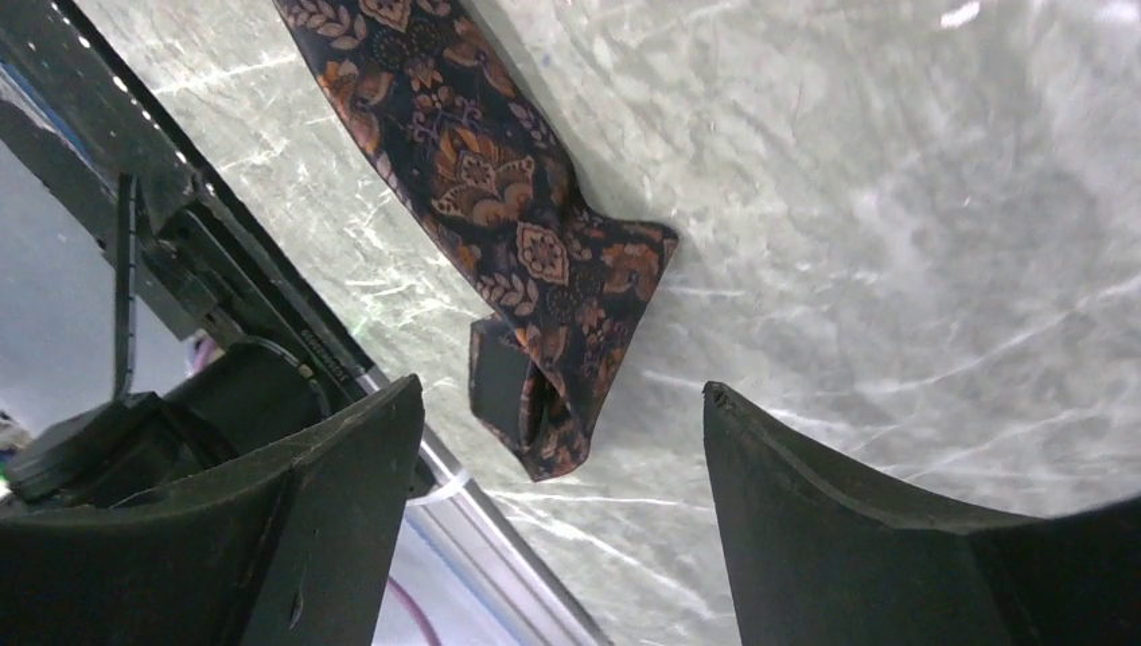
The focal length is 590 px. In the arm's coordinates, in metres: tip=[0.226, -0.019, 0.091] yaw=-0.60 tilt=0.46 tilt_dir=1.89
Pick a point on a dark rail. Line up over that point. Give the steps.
Dark rail: pixel (202, 230)
Where the gripper would land: (632, 277)
Gap right in the image ≈ -0.229 m
Gap up in the image ≈ -0.027 m, ignoring height (the point only appears above the landing spot because of the viewpoint)
Image right, in the arm's axes = (cos(yaw), sin(yaw)) = (cos(-0.60), sin(-0.60)) = (0.825, -0.565)
Image up, in the arm's axes = (-sin(yaw), cos(yaw)) = (0.565, 0.825)
Move = gap right × image right + gap up × image up = -0.229 × (0.825, -0.565) + (-0.027) × (0.565, 0.825) = (-0.204, 0.107) m
New position = tip + move = (0.226, -0.019) + (-0.204, 0.107) = (0.022, 0.088) m
Distance to move = √((-0.204)² + 0.107²) = 0.230 m
Lined up before the move (within 0.02 m)? 0.230 ≥ 0.02, so no
